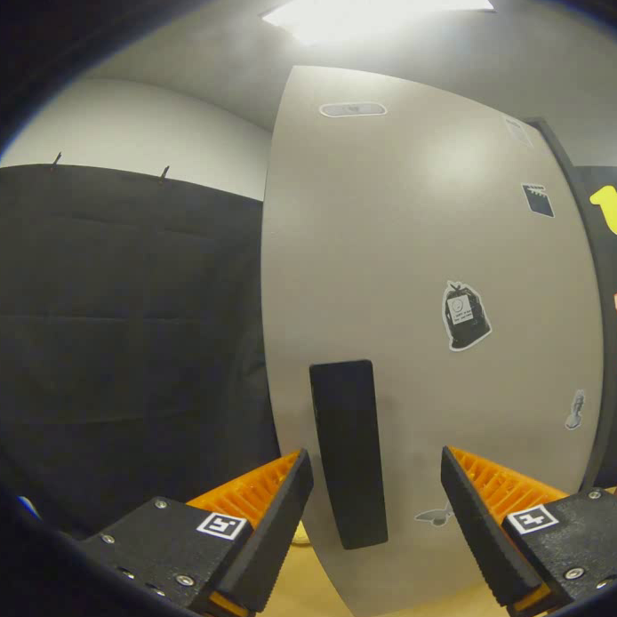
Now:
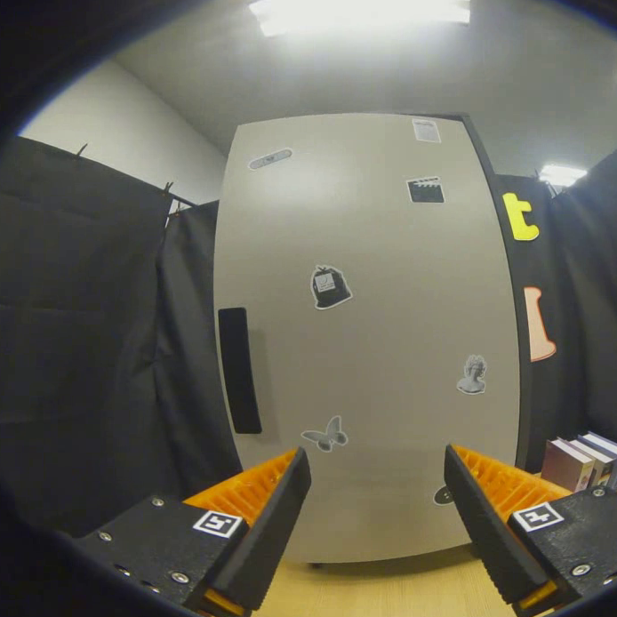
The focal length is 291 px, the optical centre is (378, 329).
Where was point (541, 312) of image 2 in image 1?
out of view
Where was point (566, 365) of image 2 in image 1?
out of view
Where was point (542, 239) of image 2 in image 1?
out of view
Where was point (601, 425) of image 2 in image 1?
out of view
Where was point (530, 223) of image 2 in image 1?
out of view
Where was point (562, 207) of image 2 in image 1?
out of view
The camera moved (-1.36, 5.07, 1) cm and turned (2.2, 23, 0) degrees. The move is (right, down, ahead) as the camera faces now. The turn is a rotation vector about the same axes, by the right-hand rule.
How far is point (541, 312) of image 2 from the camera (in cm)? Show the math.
Match in image 1: out of view, so can't triangulate
Depth ~ 93.1 cm
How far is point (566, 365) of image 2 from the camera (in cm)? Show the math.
Match in image 1: out of view, so can't triangulate
Depth ~ 89.3 cm
